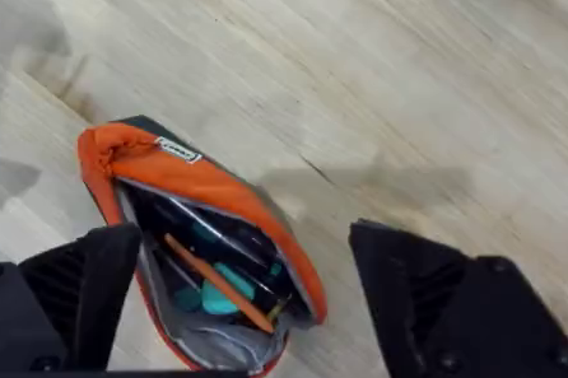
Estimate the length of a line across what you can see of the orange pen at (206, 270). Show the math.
Physical size ~ 11.1 cm
Opposite edges: (166, 234), (273, 330)
Size in pixels = sqrt((273 - 166)**2 + (330 - 234)**2) = 144 px
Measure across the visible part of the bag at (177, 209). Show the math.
Physical size ~ 21.9 cm
Opposite edges: (119, 120), (276, 360)
Size in pixels = sqrt((276 - 119)**2 + (360 - 120)**2) = 287 px
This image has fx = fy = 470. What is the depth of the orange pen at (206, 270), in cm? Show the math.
Distance = focal length * physical size / size in pixels = 470 * 11.1 / 144 = 36.2 cm
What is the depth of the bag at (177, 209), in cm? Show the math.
Distance = focal length * physical size / size in pixels = 470 * 21.9 / 287 = 35.9 cm
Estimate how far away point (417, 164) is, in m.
0.383
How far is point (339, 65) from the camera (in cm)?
38.6
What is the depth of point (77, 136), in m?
0.402
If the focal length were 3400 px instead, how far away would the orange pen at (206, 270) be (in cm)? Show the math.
Distance = focal length * physical size / size in pixels = 3400 * 11.1 / 144 = 262.1 cm
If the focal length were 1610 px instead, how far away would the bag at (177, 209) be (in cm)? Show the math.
Distance = focal length * physical size / size in pixels = 1610 * 21.9 / 287 = 122.9 cm
